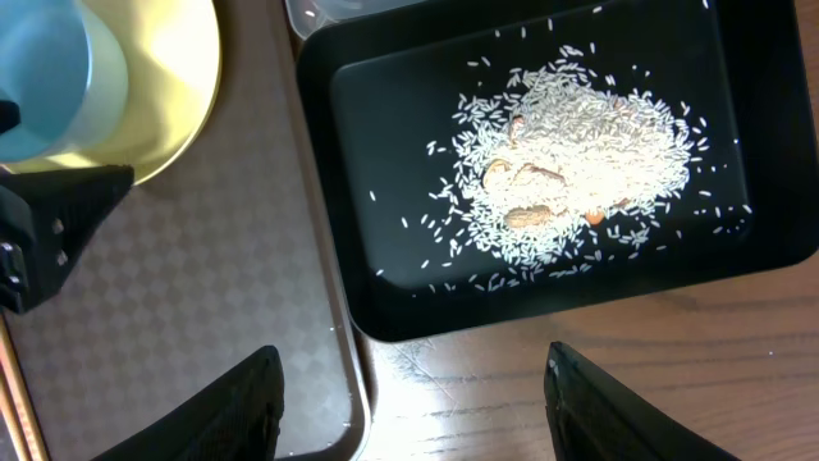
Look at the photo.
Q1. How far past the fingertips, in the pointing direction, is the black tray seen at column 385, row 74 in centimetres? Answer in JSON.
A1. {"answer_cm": 21.7}

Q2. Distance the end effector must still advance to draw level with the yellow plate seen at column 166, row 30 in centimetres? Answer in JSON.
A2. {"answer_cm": 23.1}

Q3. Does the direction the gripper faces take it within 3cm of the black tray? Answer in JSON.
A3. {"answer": false}

